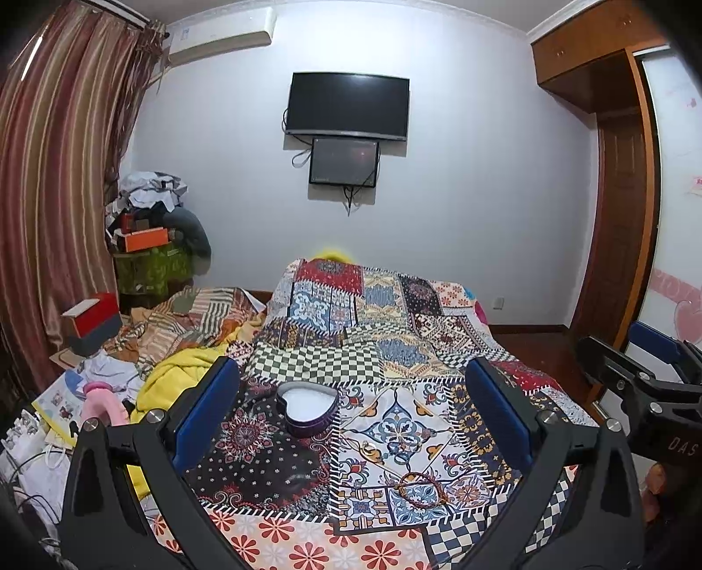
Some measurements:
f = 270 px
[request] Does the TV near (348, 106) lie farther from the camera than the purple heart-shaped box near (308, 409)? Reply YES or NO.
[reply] YES
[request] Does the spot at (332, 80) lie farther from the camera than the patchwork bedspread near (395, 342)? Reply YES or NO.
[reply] YES
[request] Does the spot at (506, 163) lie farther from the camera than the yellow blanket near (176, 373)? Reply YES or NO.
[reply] YES
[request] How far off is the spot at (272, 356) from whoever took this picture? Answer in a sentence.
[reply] The z-distance from the camera to the spot at (272, 356) is 499mm.
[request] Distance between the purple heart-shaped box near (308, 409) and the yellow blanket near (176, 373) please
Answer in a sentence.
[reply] Measured in 3D, the distance from the purple heart-shaped box near (308, 409) to the yellow blanket near (176, 373) is 317mm.
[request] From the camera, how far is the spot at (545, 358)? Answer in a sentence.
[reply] Looking through the camera, the spot at (545, 358) is about 1560mm away.
